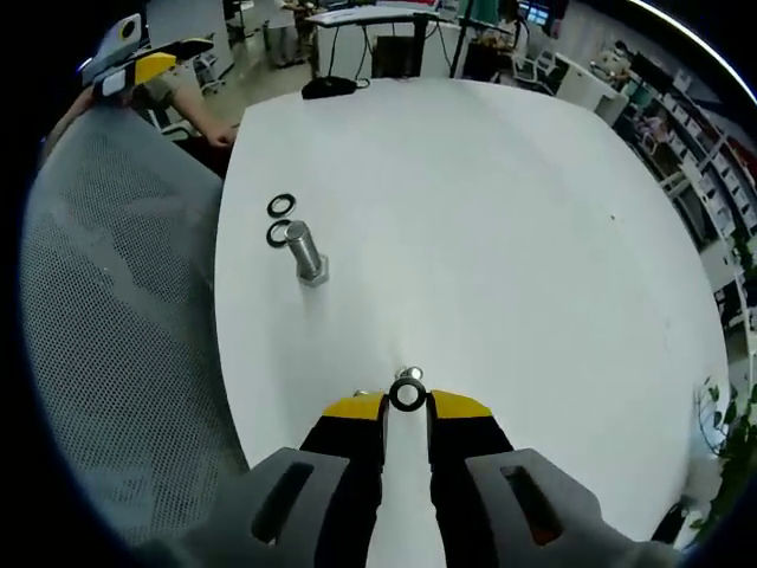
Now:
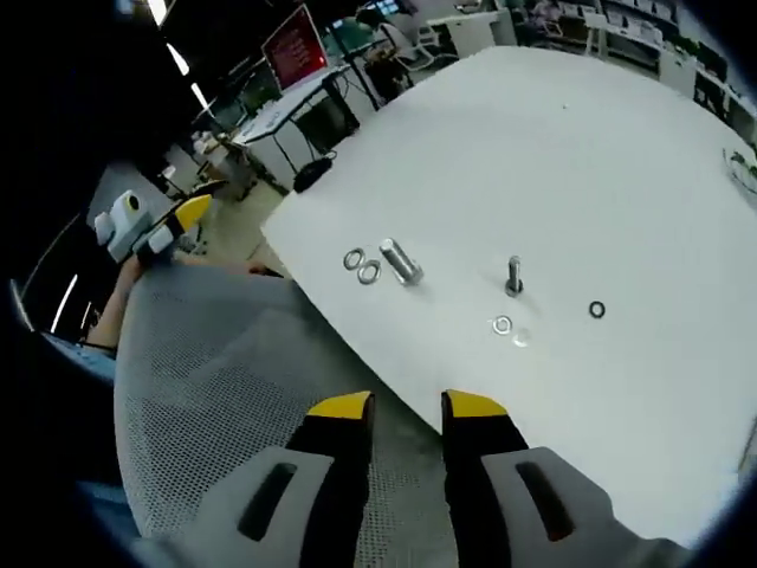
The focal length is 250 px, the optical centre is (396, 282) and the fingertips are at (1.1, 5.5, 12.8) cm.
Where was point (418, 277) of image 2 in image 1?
[319, 279]
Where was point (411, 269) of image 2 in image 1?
[315, 266]
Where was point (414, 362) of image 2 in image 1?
[253, 368]
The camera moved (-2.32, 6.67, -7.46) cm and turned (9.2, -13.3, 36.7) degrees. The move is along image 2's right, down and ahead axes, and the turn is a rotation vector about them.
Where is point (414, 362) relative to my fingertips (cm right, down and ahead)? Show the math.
Match in image 1: (253, 368)
Lens distortion: too large to triangulate
Depth ≈ 25.9 cm
Right of the camera ≈ 1.9 cm
Down from the camera ≈ 8.7 cm
From the fingertips = (right, down, depth) − fingertips = (1.9, 8.7, 25.9) − (1.1, 5.5, 12.8) = (0.8, 3.2, 13.1) cm
Is that point where the fingertips would close? no
